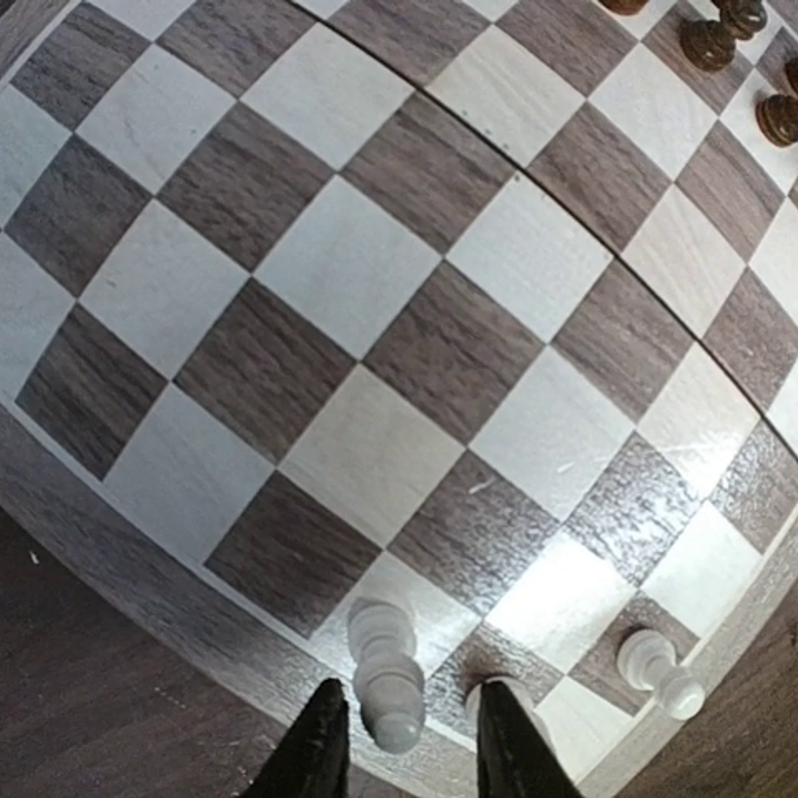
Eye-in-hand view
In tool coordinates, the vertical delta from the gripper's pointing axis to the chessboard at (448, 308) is 5.8 centimeters up.
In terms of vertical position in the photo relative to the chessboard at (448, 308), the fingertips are further down.
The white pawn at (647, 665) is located 6.9 centimeters from the end effector's fingertips.
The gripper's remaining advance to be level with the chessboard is 5.8 centimeters.
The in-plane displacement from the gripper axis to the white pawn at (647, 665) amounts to 6.0 centimeters right and 2.3 centimeters down.
